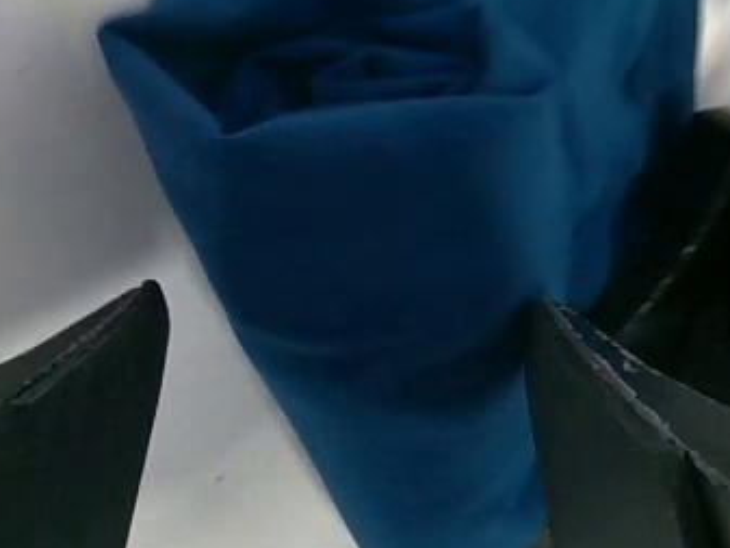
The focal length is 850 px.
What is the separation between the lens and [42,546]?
0.100 m

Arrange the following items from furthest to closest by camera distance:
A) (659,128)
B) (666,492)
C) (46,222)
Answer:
(659,128)
(46,222)
(666,492)

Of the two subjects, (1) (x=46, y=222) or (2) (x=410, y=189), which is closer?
(2) (x=410, y=189)

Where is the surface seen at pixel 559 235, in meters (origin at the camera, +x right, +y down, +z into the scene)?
(0.035, -0.007, 0.150)

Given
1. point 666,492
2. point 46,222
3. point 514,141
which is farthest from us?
point 46,222

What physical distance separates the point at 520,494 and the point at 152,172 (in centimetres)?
10.4

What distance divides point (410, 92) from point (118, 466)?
74 millimetres

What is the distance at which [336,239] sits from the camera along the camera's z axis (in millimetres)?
137

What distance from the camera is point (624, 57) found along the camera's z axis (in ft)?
0.672

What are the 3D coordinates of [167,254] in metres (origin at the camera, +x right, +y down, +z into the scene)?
(-0.039, -0.004, 0.169)

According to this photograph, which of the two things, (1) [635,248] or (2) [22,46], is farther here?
(1) [635,248]

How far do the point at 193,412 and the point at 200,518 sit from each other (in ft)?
0.101

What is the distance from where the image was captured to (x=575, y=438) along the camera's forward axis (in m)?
0.116

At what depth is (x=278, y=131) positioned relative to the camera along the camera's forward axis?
126 mm

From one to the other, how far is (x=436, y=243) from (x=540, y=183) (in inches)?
0.77

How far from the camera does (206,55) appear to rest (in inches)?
5.77

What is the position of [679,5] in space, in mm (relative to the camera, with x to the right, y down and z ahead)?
(80, -69, 210)

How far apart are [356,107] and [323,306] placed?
3.5 centimetres

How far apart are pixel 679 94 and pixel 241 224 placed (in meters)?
0.145

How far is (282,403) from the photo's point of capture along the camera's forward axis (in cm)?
16.4

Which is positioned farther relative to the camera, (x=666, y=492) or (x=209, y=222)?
(x=209, y=222)

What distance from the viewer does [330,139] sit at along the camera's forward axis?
12.7 cm

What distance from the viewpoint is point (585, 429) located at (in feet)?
0.363
